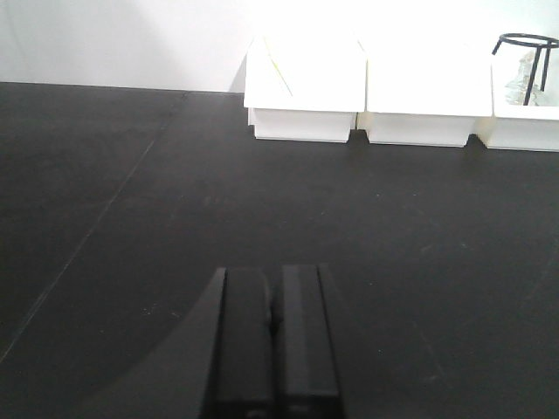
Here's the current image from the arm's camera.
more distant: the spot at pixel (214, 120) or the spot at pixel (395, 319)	The spot at pixel (214, 120).
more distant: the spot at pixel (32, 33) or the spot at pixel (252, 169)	The spot at pixel (32, 33).
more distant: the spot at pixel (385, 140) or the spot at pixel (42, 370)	The spot at pixel (385, 140).
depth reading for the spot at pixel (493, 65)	56.3 centimetres.
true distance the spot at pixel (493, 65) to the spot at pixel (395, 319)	40.2 centimetres.
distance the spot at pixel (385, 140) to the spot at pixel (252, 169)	19.7 centimetres.
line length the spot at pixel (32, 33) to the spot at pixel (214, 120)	37.8 centimetres.
